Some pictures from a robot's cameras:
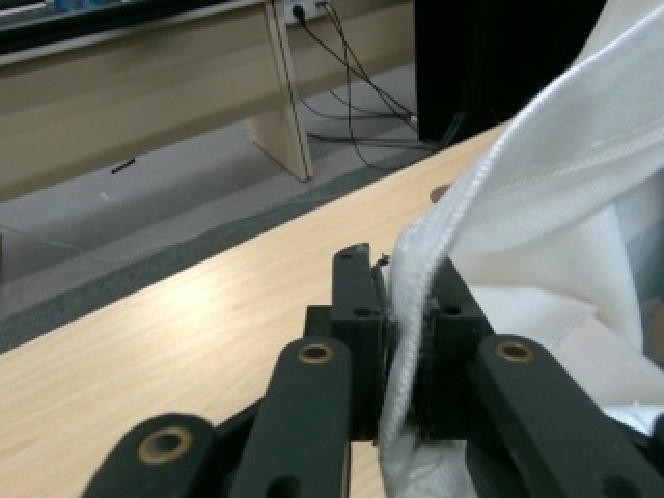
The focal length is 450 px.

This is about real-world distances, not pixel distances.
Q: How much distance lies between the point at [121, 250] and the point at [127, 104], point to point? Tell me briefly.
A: Estimated: 1.8ft.
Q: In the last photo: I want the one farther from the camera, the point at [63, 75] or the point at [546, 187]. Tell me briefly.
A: The point at [63, 75] is further away.
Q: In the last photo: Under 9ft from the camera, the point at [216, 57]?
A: yes
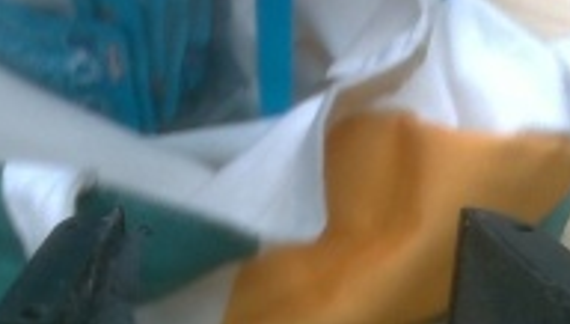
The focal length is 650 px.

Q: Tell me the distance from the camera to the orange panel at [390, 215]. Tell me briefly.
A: Estimated at 0.6ft.
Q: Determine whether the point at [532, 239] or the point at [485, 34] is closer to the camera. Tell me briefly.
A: It looks like the point at [532, 239] is nearer.
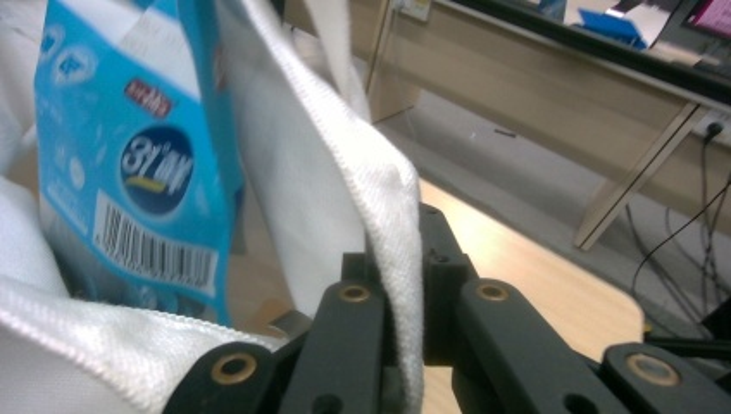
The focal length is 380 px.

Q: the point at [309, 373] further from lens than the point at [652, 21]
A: no
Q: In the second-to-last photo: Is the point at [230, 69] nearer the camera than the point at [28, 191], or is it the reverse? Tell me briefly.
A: Going with the point at [28, 191].
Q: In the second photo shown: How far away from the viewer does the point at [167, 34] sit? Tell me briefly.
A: Estimated at 0.6ft.
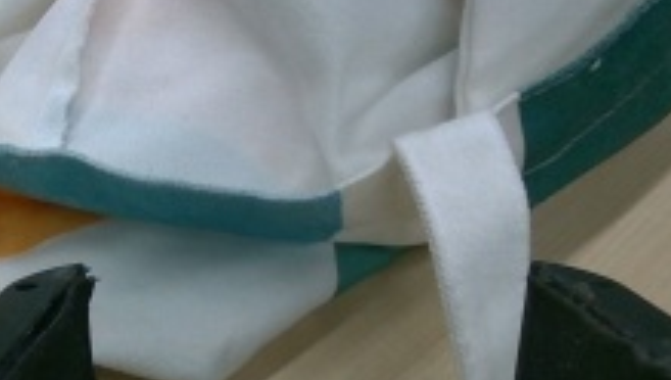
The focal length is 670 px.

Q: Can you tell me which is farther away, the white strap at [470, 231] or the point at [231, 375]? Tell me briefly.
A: The point at [231, 375], it's more distant.
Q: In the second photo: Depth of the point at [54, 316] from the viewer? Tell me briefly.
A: 0.2ft.
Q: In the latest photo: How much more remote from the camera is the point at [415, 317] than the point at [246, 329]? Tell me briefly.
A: That's about 0.1ft.
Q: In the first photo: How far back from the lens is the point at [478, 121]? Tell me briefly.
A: Depth: 4.9ft.
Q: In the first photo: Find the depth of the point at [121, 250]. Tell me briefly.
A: Depth: 5.6ft.
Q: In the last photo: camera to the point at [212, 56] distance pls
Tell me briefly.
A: It's 0.7ft away.
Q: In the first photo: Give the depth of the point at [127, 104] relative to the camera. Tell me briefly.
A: I'd estimate 4.6ft.
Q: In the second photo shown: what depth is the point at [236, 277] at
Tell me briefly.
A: Depth: 0.6ft.
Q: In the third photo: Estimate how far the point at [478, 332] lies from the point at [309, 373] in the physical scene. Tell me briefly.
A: I'd say 0.1ft.
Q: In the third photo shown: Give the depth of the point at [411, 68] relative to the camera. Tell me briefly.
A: Roughly 5.6ft.
